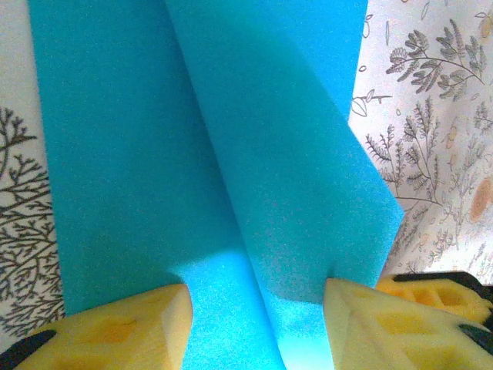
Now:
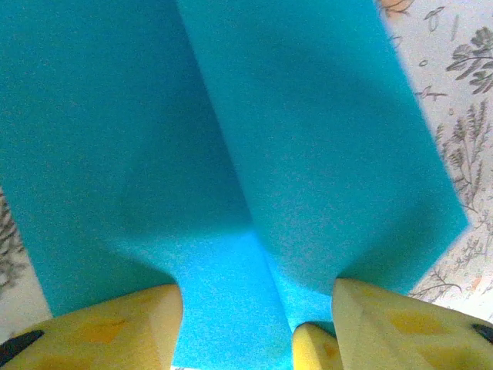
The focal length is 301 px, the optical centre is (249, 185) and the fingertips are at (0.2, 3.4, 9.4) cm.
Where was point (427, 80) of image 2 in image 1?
[370, 84]
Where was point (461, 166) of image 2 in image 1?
[417, 163]
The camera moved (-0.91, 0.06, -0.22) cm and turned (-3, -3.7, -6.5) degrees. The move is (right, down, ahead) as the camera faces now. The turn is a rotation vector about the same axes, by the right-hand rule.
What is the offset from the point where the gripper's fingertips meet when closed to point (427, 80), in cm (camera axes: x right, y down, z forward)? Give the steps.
Match in image 1: (370, 84)
Lens distortion: small
With the camera's turn undone = (370, 84) rotated by (3, 3.7, 6.5) degrees = (408, 79)
Disparity in x = 408 - 427 = -19 px
Pixels from centre = 408 - 249 = 159 px
Depth = (focal length · move right - pixels from centre · move ahead) / disparity = (301 · (-0.91) - 159 · (-0.22)) / (-19) = (-273.91 - (-34.98)) / (-19) = -238.93 / (-19) = 12.6 cm
Right of the camera = (x - centre x) · depth / focal length = (427 - 249) · 12.6 / 301 = 7.5 cm
Down from the camera = (y - centre y) · depth / focal length = (80 - 185) · 12.6 / 301 = -4.4 cm
Offset = (right, down, depth) - fingertips = (7.5, -4.4, 12.6) - (0.2, 3.4, 9.4) = (7.3, -7.8, 3.2) cm
Is that point where the fingertips would close? no
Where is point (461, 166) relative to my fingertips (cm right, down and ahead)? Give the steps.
Match in image 1: (417, 163)
Lens distortion: small
With the camera's turn undone = (417, 163) rotated by (3, 3.7, 6.5) degrees = (447, 167)
Disparity in x = 447 - 461 = -14 px
Pixels from centre = 447 - 249 = 198 px
Depth = (focal length · move right - pixels from centre · move ahead) / disparity = (301 · (-0.91) - 198 · (-0.22)) / (-14) = (-273.91 - (-43.56)) / (-14) = -230.35 / (-14) = 16.5 cm
Right of the camera ≈ 11.8 cm
Down from the camera ≈ -1.0 cm
Offset = (right, down, depth) - fingertips = (11.8, -1.0, 16.5) - (0.2, 3.4, 9.4) = (11.6, -4.4, 7.1) cm
Is that point where the fingertips would close? no
